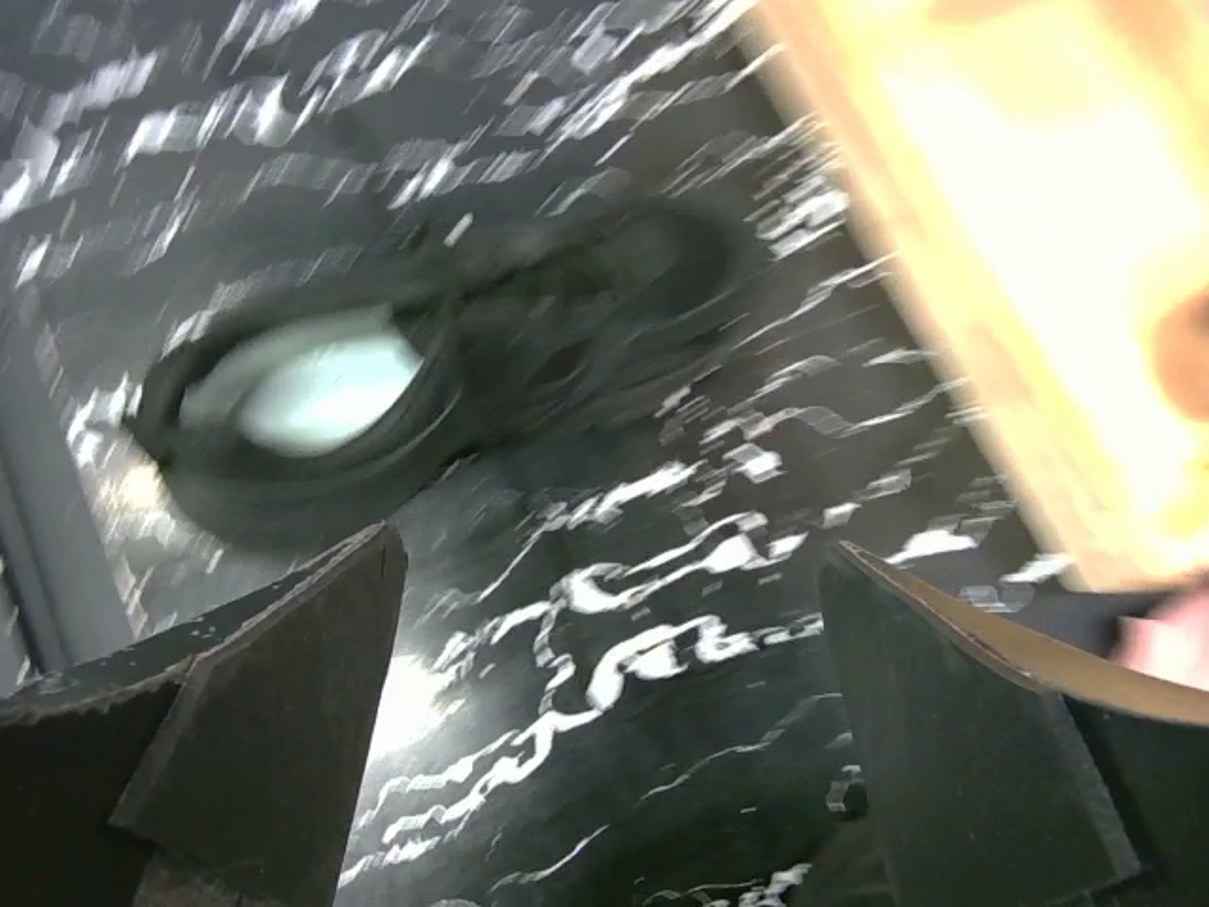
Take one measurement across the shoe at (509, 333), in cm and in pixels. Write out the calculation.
True size: about 24.5 cm
Opposite edges: (163, 474), (752, 235)
Size in the image = sqrt((752 - 163)^2 + (474 - 235)^2) = 636 px
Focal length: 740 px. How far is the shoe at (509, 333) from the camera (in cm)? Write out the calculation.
Distance from the camera = focal length * true size / size in the image = 740 * 24.5 / 636 = 28.5 cm
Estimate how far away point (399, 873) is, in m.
0.309
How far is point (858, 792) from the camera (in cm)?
34.2
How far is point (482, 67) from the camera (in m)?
0.389
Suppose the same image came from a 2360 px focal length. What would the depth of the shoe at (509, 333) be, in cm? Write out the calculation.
Distance from the camera = focal length * true size / size in the image = 2360 * 24.5 / 636 = 90.9 cm
